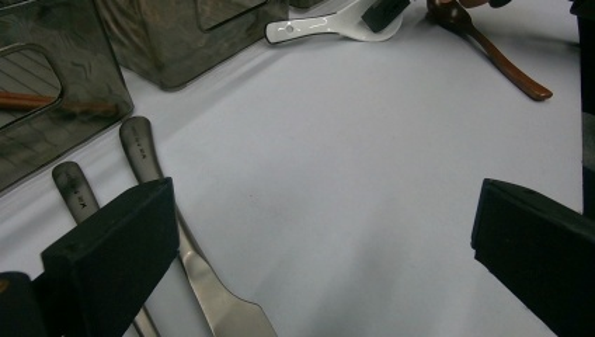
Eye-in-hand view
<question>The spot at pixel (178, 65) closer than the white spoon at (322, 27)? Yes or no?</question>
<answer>Yes</answer>
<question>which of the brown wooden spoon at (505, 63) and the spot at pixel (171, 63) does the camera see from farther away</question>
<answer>The brown wooden spoon at (505, 63)</answer>
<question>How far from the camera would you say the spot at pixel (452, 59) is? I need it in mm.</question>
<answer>Roughly 286 millimetres</answer>
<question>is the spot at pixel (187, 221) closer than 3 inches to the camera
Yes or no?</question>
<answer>No</answer>
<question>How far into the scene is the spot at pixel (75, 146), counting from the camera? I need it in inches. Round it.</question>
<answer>Roughly 7 inches</answer>
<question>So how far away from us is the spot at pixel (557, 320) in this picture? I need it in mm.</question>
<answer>Roughly 63 millimetres</answer>
